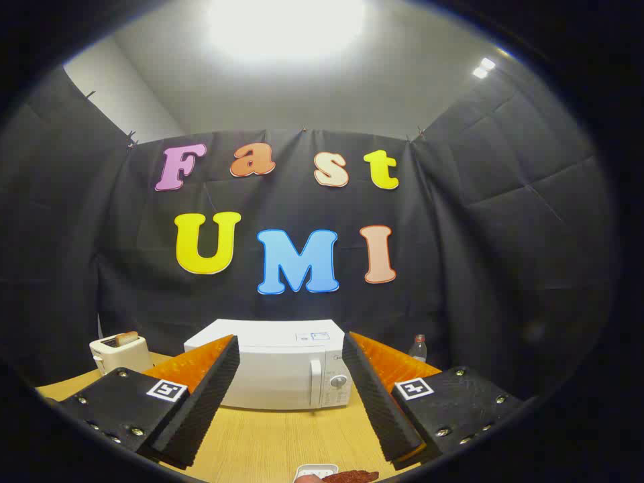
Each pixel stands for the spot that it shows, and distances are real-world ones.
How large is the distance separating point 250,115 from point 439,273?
2.521 meters

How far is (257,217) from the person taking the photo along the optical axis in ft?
2.981

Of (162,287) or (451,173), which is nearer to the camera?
(162,287)

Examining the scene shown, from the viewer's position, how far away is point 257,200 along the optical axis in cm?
93.3

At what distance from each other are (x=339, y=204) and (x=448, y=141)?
2.272 feet

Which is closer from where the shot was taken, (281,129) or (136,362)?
(136,362)

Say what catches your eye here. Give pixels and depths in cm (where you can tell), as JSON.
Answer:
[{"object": "white microwave", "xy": [274, 365], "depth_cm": 37.6}, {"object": "toaster", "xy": [119, 352]}, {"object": "plate", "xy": [326, 471]}, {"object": "wooden table", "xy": [267, 440]}, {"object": "bottle", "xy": [419, 349], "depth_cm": 47.7}]

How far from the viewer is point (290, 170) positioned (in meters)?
0.995

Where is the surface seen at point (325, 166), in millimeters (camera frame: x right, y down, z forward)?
(23, -430, 1036)

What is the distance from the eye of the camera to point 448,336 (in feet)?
2.629

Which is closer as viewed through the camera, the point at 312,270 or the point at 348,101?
the point at 312,270

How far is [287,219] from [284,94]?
1.914 metres

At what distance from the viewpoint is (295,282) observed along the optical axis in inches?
34.17

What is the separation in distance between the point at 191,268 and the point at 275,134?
897mm

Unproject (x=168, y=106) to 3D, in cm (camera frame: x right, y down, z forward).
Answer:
(-175.4, -193.9, 166.6)

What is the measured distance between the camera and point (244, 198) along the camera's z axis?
0.924m

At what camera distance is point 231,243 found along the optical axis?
85.7 cm

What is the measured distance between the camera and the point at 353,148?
43.70 inches
